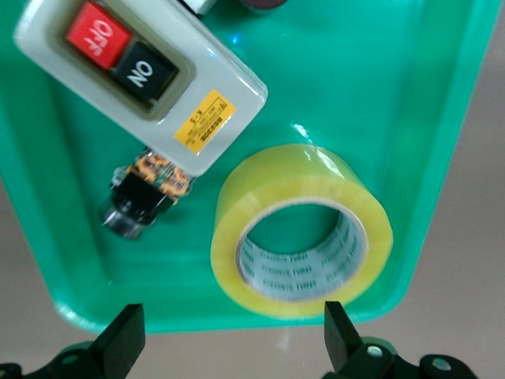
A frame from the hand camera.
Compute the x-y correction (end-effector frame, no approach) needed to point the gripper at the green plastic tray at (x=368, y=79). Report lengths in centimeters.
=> right 7.9, up 12.9
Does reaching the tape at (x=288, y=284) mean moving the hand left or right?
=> right
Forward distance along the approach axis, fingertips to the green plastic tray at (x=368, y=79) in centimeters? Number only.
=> 3.2
